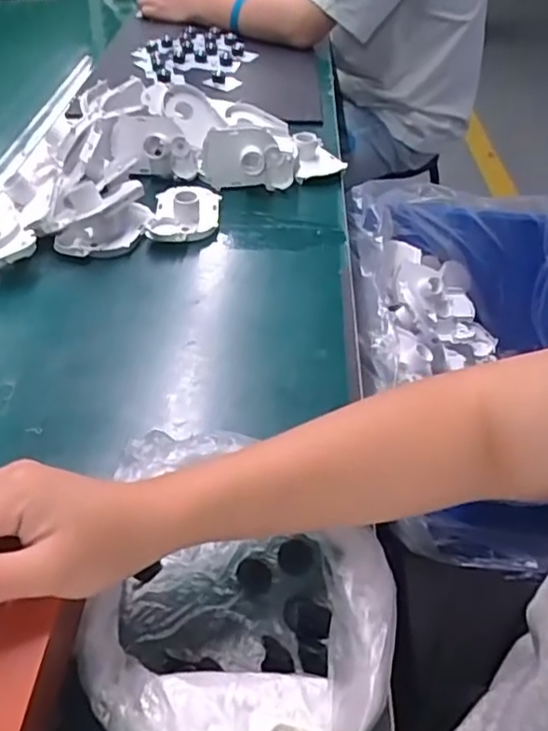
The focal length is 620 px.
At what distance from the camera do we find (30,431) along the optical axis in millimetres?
438

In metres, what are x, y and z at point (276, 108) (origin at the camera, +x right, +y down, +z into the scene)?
(0.004, -0.404, 0.938)

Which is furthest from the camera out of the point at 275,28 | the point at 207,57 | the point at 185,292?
the point at 275,28

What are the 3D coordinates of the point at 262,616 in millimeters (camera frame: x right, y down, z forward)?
(-7, 141, 360)

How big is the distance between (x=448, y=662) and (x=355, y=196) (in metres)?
0.617

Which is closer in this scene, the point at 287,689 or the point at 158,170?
the point at 287,689

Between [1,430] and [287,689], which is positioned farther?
[1,430]

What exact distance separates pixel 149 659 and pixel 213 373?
0.212 m

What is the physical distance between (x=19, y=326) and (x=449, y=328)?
23.95 inches

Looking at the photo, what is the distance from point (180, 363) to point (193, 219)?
19.1cm

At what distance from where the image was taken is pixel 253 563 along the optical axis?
0.380 m

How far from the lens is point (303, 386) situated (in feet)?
1.615

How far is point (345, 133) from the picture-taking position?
1165mm

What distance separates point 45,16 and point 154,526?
118.5 centimetres

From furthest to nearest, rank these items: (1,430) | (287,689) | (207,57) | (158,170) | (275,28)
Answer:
(275,28)
(207,57)
(158,170)
(1,430)
(287,689)

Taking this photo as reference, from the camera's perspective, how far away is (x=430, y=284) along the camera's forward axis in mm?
893

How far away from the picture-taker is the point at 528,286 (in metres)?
0.981

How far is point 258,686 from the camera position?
1.023ft

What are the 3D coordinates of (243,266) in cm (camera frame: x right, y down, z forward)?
(-3.0, -9.6, 58.8)

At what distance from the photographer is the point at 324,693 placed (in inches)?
12.17

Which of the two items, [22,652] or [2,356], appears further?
[2,356]

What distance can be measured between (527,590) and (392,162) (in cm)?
88.8

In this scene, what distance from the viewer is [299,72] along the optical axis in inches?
36.57
